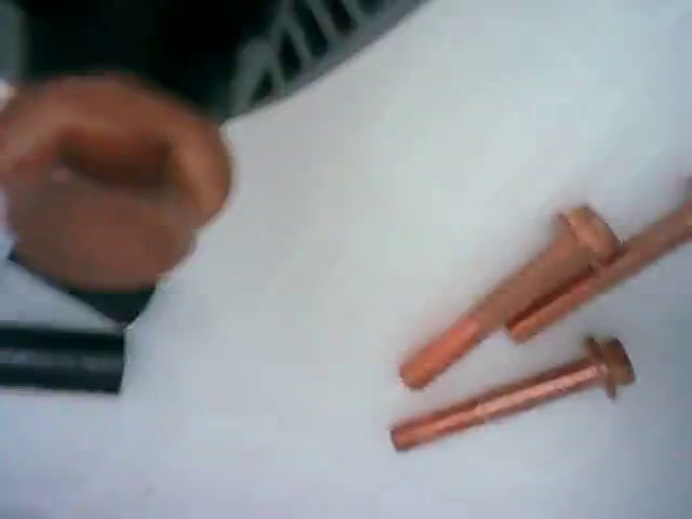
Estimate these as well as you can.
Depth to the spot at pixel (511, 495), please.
~0.219 meters
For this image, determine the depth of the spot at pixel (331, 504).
~0.220 meters
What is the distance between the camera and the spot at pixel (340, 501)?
~0.221 meters
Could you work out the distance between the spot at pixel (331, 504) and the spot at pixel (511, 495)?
~0.081 meters
